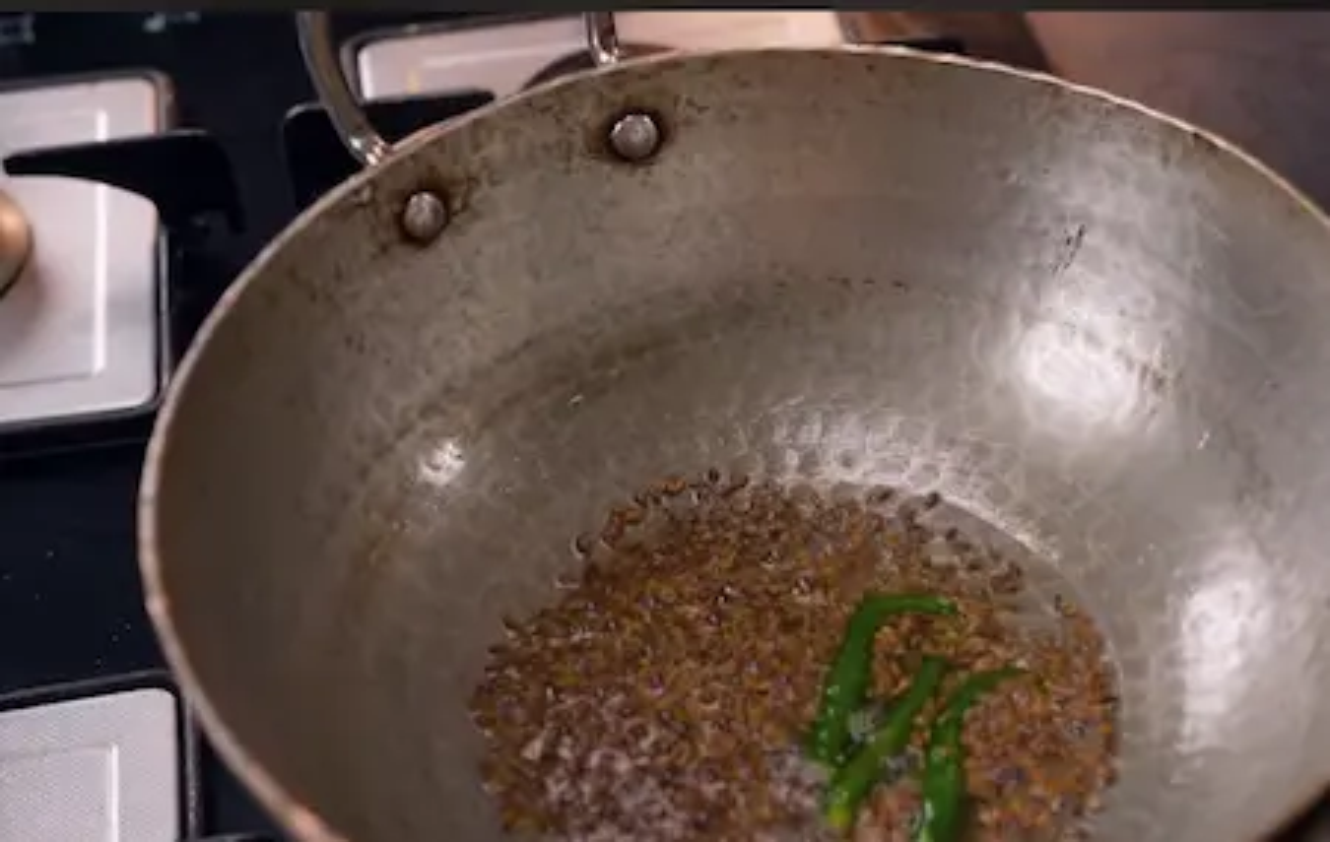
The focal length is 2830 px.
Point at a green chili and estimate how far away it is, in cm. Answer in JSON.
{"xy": [858, 669], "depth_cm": 69.8}
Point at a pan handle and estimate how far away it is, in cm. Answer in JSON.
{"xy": [353, 107], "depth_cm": 73.3}
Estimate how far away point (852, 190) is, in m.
0.75
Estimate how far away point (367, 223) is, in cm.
70.1
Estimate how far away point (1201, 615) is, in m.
0.70
